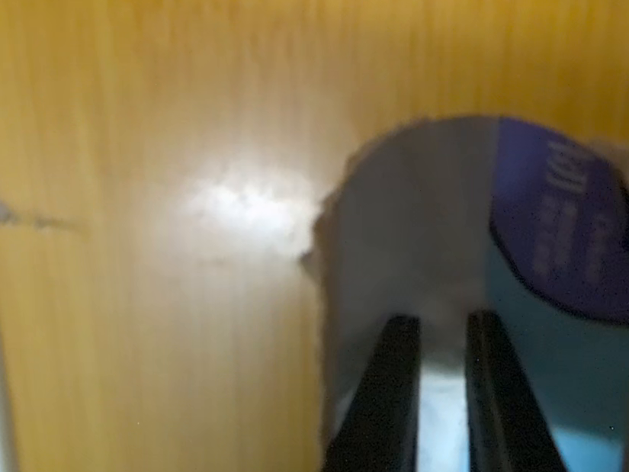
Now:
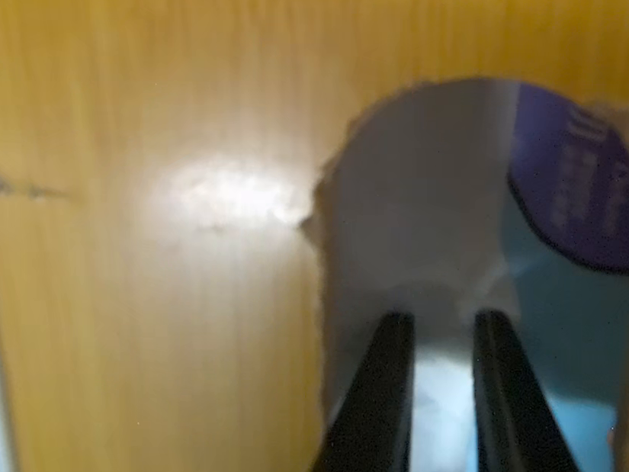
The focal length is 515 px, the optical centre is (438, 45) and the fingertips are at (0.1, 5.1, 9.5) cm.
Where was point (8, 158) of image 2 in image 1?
[16, 188]
